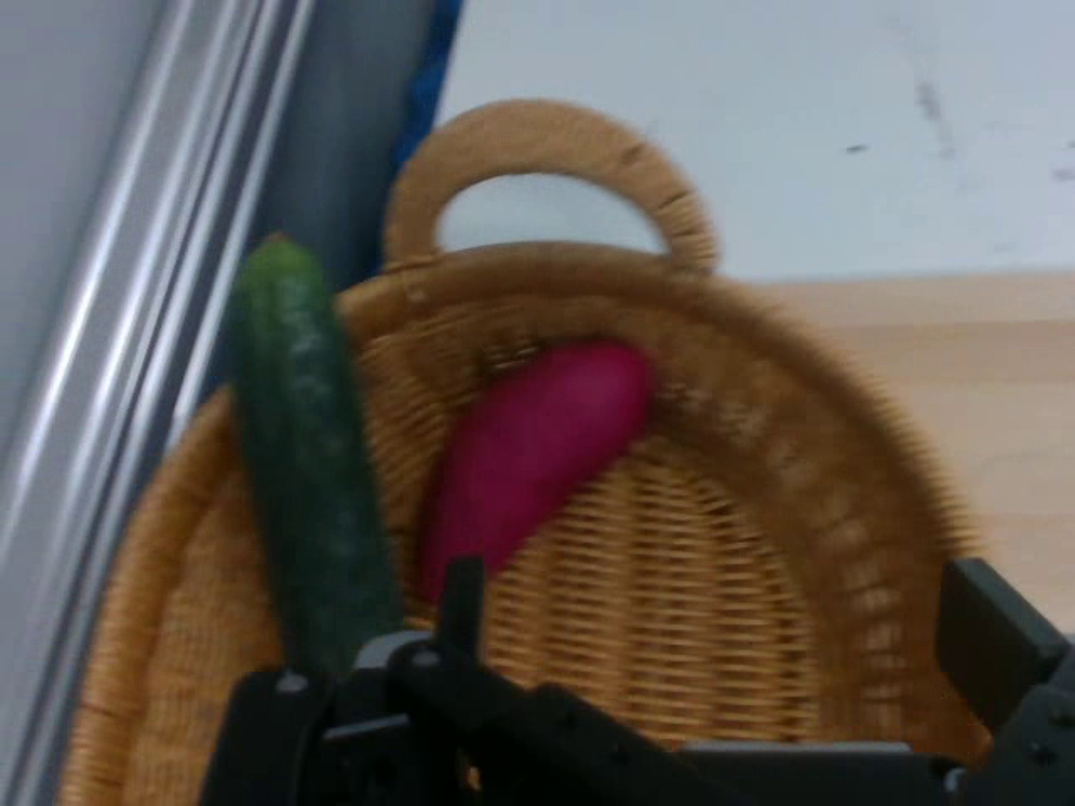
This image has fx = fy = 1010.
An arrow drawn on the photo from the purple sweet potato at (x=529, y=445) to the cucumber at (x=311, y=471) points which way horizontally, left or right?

Left

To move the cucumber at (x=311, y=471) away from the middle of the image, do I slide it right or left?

Left

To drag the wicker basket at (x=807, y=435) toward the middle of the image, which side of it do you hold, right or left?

Left

